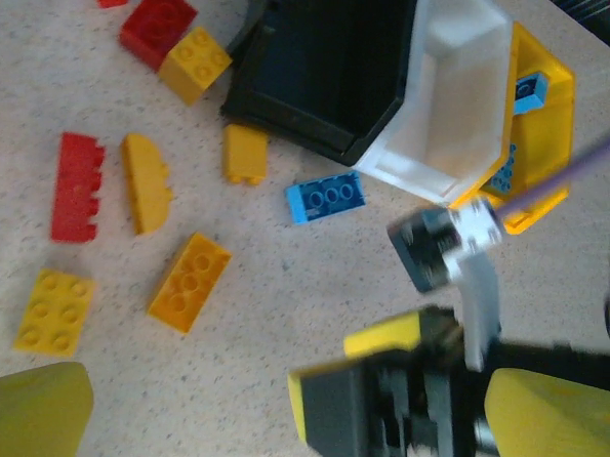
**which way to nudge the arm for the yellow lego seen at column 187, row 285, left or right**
Left.

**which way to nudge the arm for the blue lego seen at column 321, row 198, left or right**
Right.

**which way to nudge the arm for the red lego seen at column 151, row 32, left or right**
Left.

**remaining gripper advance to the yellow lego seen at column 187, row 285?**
15.9 centimetres.

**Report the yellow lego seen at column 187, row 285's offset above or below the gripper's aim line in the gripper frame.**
Down 7.7 centimetres.

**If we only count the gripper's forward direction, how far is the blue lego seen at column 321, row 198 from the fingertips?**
23.9 centimetres.

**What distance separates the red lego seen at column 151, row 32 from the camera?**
26.6 centimetres.

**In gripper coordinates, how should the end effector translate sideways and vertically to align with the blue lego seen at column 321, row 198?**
Right 2.6 centimetres and down 4.4 centimetres.

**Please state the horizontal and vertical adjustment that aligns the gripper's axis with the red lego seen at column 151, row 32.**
Left 9.4 centimetres and up 7.7 centimetres.

